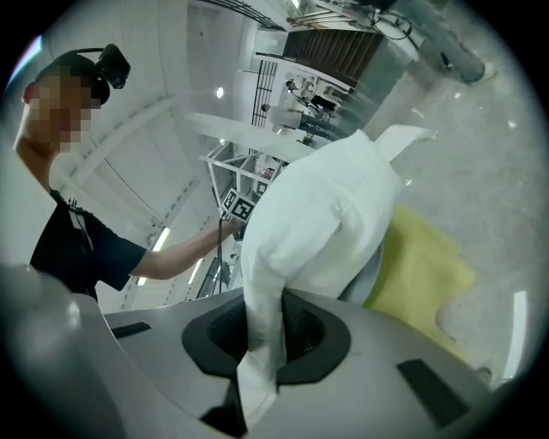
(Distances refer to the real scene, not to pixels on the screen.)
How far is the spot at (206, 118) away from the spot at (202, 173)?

1.5 metres

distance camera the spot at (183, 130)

1.7 metres

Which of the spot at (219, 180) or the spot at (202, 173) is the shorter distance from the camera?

The spot at (219, 180)

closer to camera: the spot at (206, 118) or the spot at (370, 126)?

The spot at (370, 126)

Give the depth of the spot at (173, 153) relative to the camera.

1.9 metres

